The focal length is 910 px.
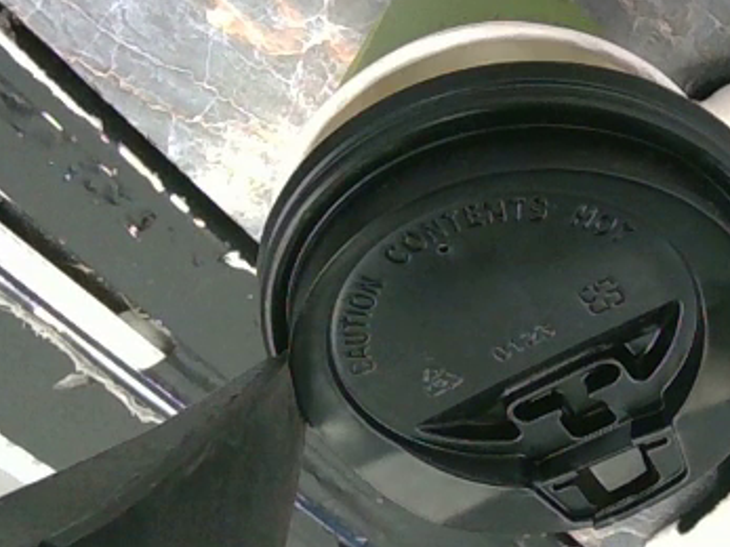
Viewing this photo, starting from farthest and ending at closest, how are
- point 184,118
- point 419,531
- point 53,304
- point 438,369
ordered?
point 419,531 > point 53,304 > point 184,118 > point 438,369

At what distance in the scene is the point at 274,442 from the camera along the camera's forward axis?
13.3 cm

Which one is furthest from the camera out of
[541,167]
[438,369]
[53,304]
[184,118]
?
[53,304]

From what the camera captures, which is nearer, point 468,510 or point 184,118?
point 468,510

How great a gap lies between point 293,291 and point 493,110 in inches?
1.62

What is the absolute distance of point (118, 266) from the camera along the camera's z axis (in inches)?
12.20

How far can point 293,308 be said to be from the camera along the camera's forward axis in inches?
5.60

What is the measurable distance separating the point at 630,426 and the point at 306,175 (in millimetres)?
68

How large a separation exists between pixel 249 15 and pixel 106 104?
0.051m

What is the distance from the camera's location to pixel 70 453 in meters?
0.349

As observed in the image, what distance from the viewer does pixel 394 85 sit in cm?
14.5

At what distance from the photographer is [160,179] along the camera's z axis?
11.57 inches

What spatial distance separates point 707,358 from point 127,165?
201mm

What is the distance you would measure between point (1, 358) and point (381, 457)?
8.20 inches

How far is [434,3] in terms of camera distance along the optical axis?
20.1 cm

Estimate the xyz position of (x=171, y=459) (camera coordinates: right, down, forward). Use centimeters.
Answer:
(-2.0, 2.0, 10.3)

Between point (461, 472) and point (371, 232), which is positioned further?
point (461, 472)

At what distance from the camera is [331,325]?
143 millimetres

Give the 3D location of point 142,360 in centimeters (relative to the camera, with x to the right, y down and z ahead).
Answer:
(-7.3, 3.0, 32.8)

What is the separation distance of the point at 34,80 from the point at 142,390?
0.363ft

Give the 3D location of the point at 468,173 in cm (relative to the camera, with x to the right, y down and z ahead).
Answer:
(1.5, -1.4, 12.8)

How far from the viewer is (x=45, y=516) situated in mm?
89

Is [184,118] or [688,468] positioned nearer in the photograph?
[688,468]
